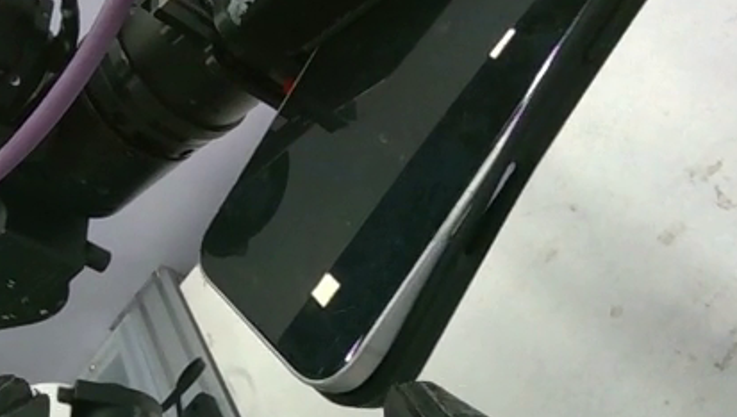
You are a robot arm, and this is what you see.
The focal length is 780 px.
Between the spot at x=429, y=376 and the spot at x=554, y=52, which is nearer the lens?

Between the spot at x=554, y=52 and the spot at x=429, y=376, the one more in the foreground is the spot at x=554, y=52.

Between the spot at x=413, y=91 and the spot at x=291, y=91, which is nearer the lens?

Between the spot at x=291, y=91 and the spot at x=413, y=91, the one more in the foreground is the spot at x=413, y=91.

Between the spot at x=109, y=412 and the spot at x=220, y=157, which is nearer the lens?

Between the spot at x=220, y=157 and the spot at x=109, y=412, the one more in the foreground is the spot at x=109, y=412.

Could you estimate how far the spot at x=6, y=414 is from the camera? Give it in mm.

Looking through the camera, the spot at x=6, y=414 is about 112 mm away.

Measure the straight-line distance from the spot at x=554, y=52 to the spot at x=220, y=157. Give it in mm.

The vector from the spot at x=554, y=52 to the spot at x=220, y=157 has a length of 618 mm.

